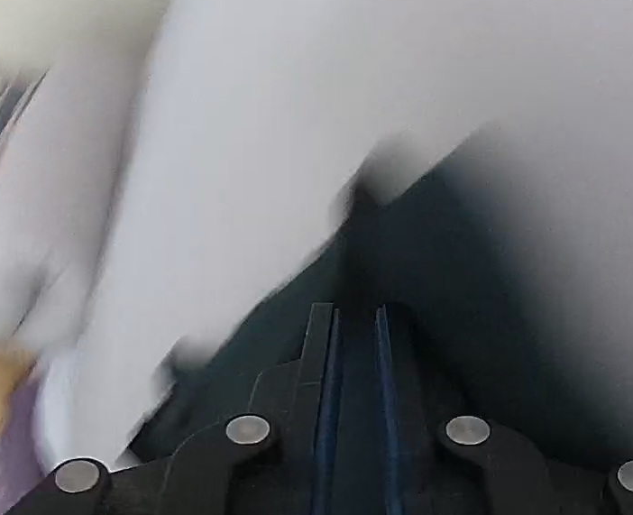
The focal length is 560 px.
What's the distance to the spot at (31, 301) from the camera position (cm)? 121 centimetres
Is the spot at (38, 262) or the spot at (321, 469) the nearer one? the spot at (321, 469)
How far does the camera sit from the spot at (31, 336) (cm)? 130 centimetres
Depth-wise, the spot at (251, 500) or the spot at (58, 252): which comes first? the spot at (251, 500)
Give me the depth of the spot at (5, 418). Answer in cm. 128 centimetres
